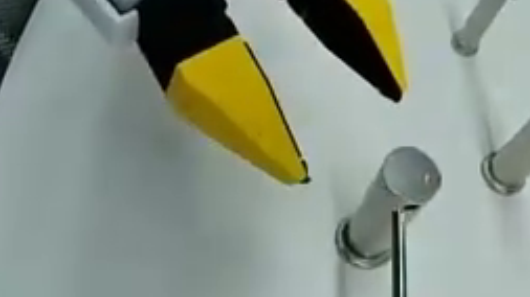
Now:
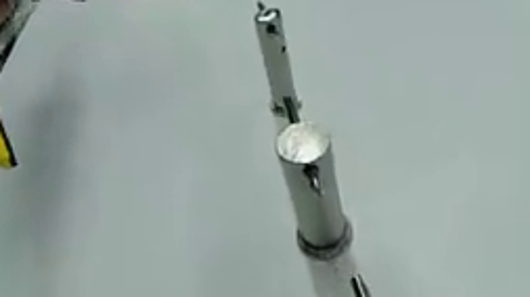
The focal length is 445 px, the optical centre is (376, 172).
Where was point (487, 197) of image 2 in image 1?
out of view
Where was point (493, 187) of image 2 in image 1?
out of view
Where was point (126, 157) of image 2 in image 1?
[296, 36]
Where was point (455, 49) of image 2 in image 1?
out of view
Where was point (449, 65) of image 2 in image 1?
out of view
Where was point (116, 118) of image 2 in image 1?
out of view
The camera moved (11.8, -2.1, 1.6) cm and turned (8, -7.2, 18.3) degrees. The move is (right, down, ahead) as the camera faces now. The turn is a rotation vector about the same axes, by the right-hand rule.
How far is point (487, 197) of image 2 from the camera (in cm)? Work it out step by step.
Same point in image 1: out of view, so can't triangulate
Depth by eye ≈ 21.4 cm
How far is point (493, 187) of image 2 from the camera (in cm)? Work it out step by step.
Same point in image 1: out of view, so can't triangulate
Depth by eye ≈ 21.7 cm
